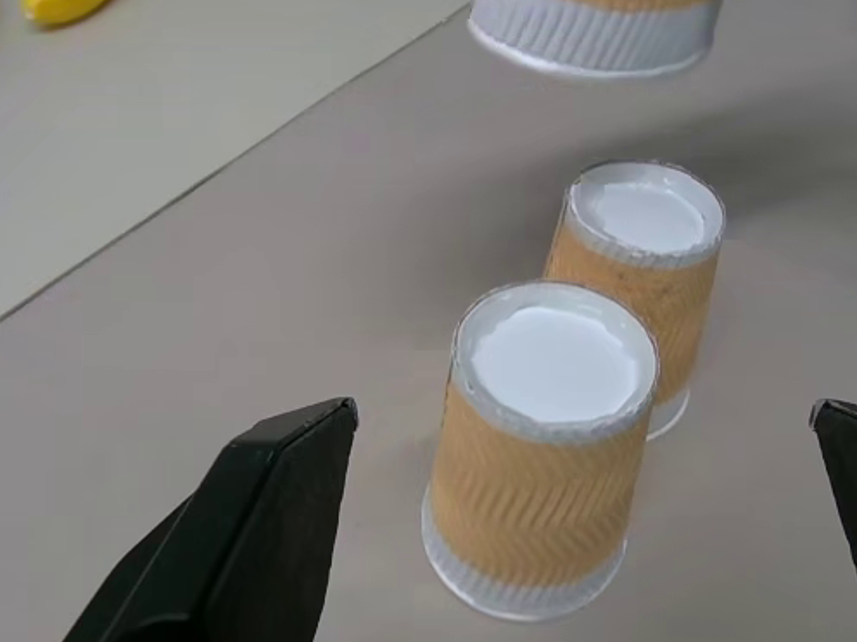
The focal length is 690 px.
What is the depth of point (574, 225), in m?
0.209
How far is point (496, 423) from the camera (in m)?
0.164
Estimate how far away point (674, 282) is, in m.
0.209
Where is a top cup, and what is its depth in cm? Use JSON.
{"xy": [565, 19], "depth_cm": 19.2}
